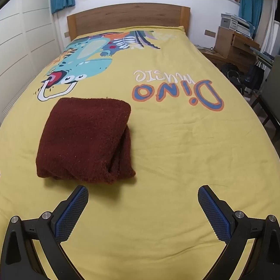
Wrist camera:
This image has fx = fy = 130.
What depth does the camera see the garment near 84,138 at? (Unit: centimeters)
About 26.9 centimeters

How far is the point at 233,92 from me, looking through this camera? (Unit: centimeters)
About 51.3 centimeters

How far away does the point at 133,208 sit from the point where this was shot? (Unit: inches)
About 9.8 inches

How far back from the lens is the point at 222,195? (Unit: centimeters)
About 24.8 centimeters

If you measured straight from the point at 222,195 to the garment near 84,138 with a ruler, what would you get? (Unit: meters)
About 0.338 meters

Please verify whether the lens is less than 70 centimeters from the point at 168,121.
Yep

